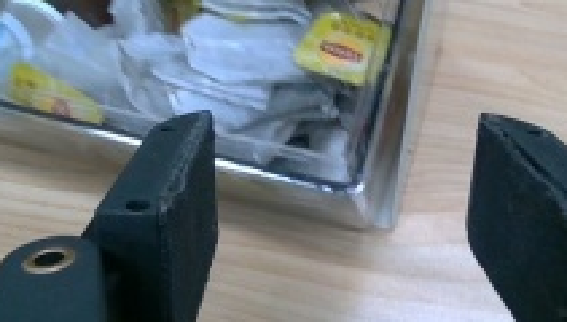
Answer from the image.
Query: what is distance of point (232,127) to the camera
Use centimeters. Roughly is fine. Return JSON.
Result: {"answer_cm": 19}
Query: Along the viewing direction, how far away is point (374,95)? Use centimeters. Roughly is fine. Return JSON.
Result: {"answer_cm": 17}
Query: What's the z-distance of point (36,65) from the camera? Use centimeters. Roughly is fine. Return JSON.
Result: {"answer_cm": 20}
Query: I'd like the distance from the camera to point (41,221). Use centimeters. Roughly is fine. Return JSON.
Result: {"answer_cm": 25}
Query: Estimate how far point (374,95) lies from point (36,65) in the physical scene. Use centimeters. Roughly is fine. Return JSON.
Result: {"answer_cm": 11}
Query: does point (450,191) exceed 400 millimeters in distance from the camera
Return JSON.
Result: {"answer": false}
